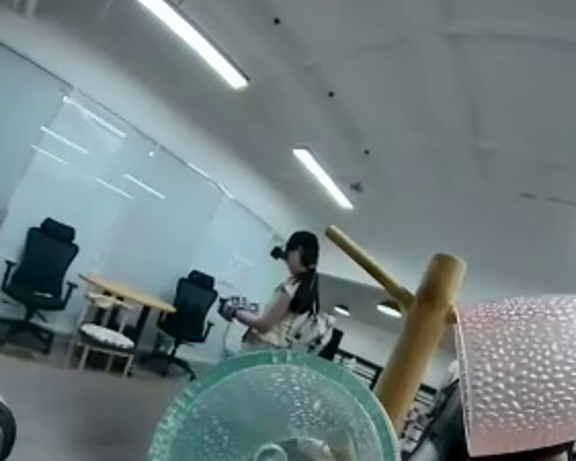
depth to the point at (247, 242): 4.6 metres.
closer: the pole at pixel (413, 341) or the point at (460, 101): The pole at pixel (413, 341).
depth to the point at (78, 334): 1.9 metres.
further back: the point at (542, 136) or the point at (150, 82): The point at (150, 82).
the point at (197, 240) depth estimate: 4.0 metres.
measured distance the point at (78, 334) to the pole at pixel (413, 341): 2.4 metres.
